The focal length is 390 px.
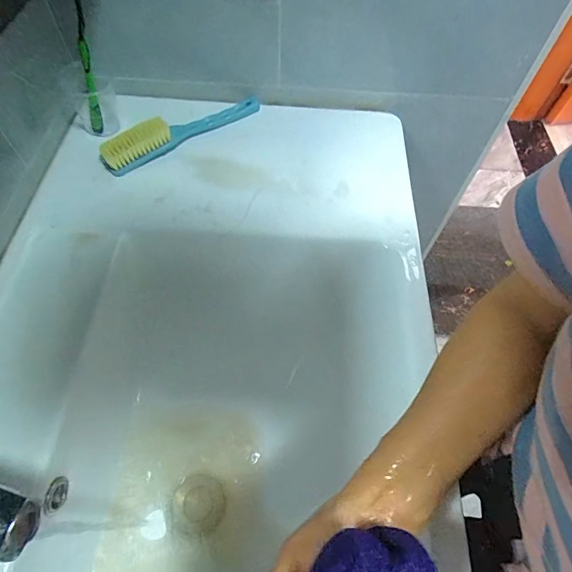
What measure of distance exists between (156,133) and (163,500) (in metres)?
0.448

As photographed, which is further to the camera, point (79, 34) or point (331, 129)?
point (331, 129)

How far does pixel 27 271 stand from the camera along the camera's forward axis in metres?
0.431

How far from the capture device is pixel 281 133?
56.1 centimetres

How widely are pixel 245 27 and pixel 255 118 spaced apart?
0.375 ft

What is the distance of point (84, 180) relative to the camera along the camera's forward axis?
48.6cm

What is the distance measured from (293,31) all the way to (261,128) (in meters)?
0.127

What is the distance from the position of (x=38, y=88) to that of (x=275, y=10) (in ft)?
0.990

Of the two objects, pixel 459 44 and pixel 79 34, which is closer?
pixel 79 34

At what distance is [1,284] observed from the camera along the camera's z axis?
41.7 cm

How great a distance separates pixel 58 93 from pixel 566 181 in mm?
561

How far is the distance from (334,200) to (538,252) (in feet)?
0.928

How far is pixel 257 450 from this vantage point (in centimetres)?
48.2

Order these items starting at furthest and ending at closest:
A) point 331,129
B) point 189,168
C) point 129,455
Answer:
point 331,129, point 189,168, point 129,455

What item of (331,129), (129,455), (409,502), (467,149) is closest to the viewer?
(409,502)

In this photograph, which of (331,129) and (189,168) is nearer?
(189,168)

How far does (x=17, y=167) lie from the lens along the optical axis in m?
0.441

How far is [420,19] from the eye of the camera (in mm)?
500

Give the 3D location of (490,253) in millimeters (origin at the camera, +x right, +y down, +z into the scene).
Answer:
(754, -123, 1423)

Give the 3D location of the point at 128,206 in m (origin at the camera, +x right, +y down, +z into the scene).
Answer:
(-0.193, -0.098, 0.477)

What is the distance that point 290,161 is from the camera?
53.4 centimetres

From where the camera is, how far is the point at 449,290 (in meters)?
1.386

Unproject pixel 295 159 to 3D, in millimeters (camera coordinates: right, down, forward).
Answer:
(13, -176, 537)
